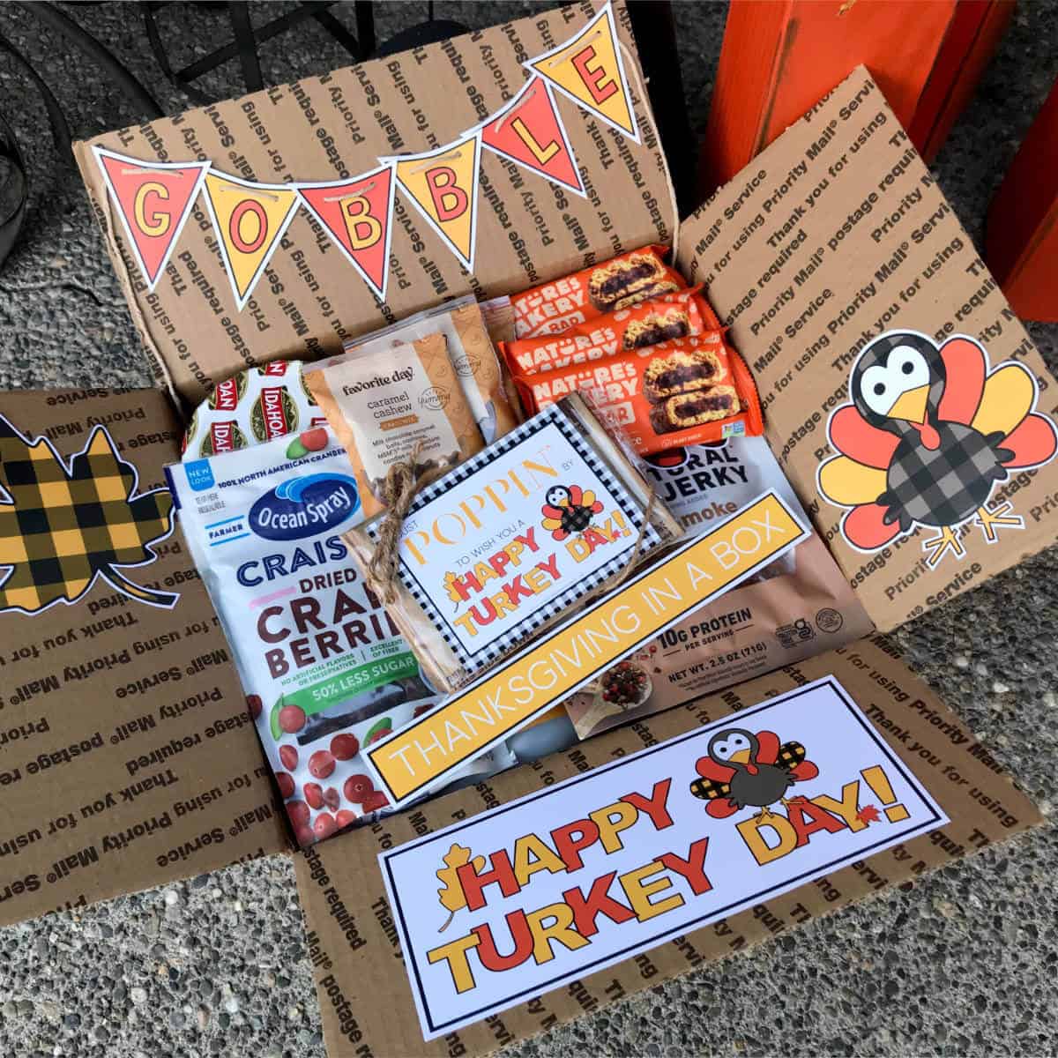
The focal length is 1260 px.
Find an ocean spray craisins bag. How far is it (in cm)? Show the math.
Location: (300, 618)
Endpoints: (252, 450), (356, 818)
Apparent span = √((356 − 252)² + (818 − 450)²) = 382 px
Real span ≈ 19.8 cm
Distance from the camera = focal length × real span / apparent span = 1260 × 19.8 / 382 = 65.3 cm
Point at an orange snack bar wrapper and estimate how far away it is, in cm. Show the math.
Location: (660, 392)
Endpoints: (517, 384), (757, 398)
Apparent span = √((757 − 517)² + (398 − 384)²) = 240 px
Real span ≈ 13.2 cm
Distance from the camera = focal length × real span / apparent span = 1260 × 13.2 / 240 = 69.3 cm
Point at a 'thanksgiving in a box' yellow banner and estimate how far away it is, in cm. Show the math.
Location: (581, 647)
Endpoints: (377, 784), (790, 511)
Apparent span = √((790 − 377)² + (784 − 511)²) = 495 px
Real span ≈ 24.6 cm
Distance from the camera = focal length × real span / apparent span = 1260 × 24.6 / 495 = 62.6 cm
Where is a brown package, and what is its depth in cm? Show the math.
Location: (396, 411)
Endpoints: (309, 390), (480, 432)
Apparent span = √((480 − 309)² + (432 − 390)²) = 176 px
Real span ≈ 9.5 cm
Distance from the camera = focal length × real span / apparent span = 1260 × 9.5 / 176 = 68.0 cm
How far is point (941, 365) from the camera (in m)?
0.614
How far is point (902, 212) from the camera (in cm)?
62.8
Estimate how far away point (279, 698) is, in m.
0.633
